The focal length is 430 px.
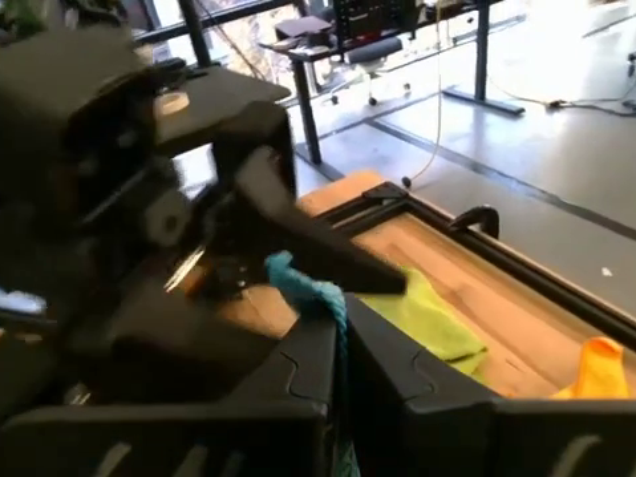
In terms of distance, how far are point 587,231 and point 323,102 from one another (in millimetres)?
2358

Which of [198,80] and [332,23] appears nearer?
[198,80]

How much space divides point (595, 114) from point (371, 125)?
149.2cm

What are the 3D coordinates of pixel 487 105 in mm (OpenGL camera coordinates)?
(1274, 999, -3289)

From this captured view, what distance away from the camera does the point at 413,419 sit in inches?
2.21

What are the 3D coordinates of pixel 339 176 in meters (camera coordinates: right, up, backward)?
(0.134, 0.403, -2.798)

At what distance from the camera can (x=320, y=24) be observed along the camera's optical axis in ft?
7.911

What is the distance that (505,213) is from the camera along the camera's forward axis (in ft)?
7.218

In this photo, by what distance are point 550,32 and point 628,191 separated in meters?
2.608

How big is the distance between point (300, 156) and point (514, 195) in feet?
4.814

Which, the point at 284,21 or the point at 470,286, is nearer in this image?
the point at 470,286

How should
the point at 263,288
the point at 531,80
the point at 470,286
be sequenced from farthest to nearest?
the point at 531,80 > the point at 263,288 > the point at 470,286

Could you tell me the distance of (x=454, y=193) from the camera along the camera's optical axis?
2416 millimetres

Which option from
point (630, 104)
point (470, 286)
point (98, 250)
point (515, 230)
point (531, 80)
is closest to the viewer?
point (98, 250)

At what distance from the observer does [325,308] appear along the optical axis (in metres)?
0.095

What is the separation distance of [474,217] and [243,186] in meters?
0.561

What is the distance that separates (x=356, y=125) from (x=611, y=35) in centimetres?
265.6

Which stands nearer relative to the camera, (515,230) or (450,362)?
(450,362)

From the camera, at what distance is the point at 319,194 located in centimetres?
83.0

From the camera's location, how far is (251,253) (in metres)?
0.161

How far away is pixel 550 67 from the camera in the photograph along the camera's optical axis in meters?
3.686

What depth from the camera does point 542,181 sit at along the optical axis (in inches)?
93.54

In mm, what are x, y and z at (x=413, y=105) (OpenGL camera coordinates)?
(779, 1089, -3568)
